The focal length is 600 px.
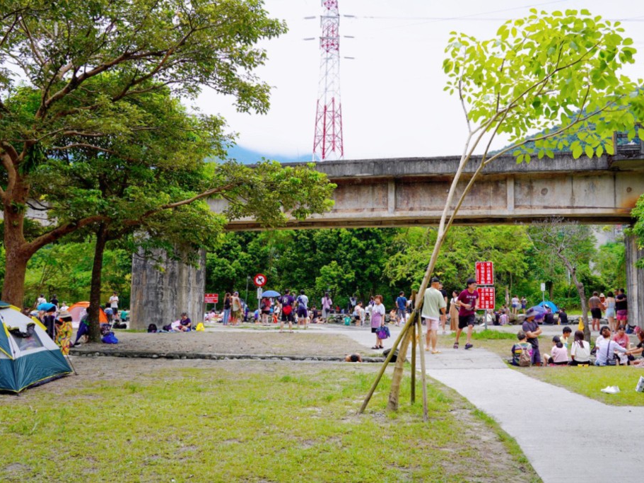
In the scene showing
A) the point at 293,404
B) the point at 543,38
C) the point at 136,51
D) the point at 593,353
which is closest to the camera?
the point at 543,38

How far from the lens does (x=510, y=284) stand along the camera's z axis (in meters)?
50.6

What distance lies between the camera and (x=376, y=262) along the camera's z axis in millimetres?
44556

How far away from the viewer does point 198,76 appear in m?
13.6

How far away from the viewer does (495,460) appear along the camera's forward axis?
18.7 ft

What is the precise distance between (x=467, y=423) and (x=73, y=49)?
1023cm

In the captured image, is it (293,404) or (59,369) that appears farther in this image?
(59,369)

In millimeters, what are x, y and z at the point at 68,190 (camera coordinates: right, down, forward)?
(-5708, -1144, 13280)

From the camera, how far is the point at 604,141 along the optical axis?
7.82m

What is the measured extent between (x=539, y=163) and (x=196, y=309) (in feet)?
48.4

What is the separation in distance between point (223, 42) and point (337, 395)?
778cm

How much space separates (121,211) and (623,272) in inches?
1231

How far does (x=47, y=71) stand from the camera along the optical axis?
12.4 m

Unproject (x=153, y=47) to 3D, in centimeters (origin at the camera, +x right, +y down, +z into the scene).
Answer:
(-353, -405, 1239)

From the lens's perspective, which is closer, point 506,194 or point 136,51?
point 136,51

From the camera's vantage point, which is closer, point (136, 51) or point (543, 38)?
point (543, 38)

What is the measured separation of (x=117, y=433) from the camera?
21.5 ft

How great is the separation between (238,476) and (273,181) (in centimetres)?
915

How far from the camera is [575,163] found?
768 inches

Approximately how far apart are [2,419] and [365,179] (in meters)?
15.7

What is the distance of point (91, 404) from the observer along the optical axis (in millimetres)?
8233

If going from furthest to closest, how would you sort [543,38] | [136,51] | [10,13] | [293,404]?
[136,51] → [10,13] → [293,404] → [543,38]

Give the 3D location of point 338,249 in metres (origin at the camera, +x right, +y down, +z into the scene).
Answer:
(1.26, 0.58, 44.52)
